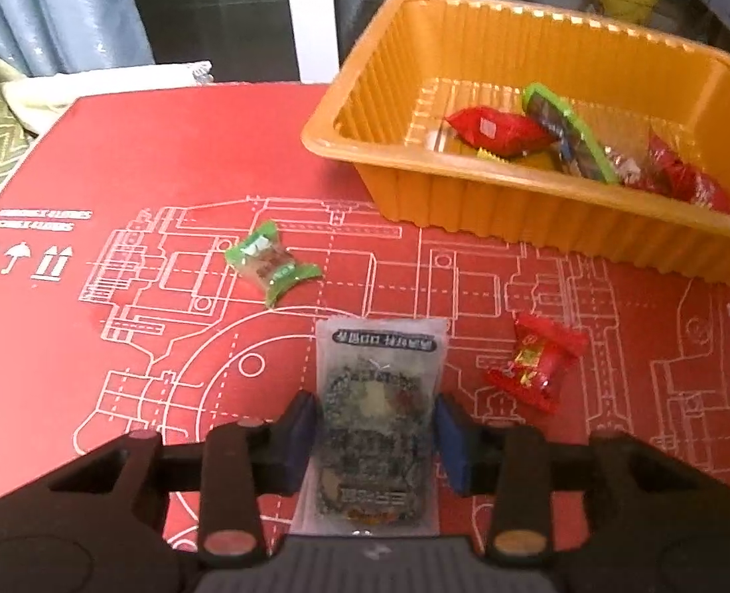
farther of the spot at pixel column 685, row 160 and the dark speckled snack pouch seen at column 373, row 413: spot at pixel column 685, row 160
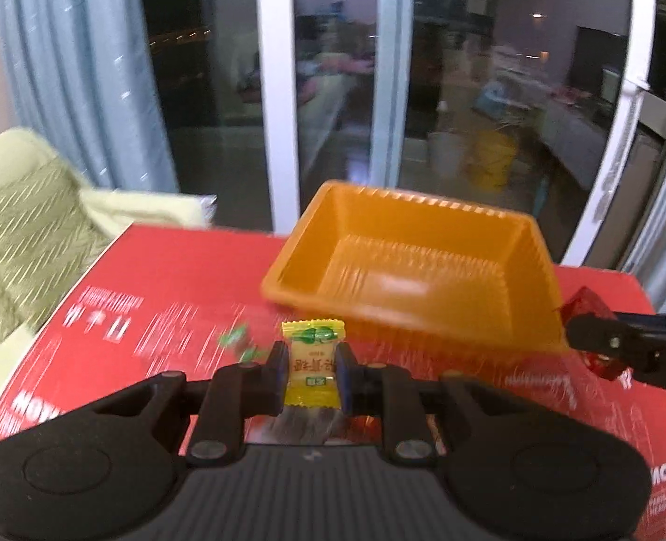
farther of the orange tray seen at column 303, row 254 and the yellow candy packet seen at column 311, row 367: orange tray
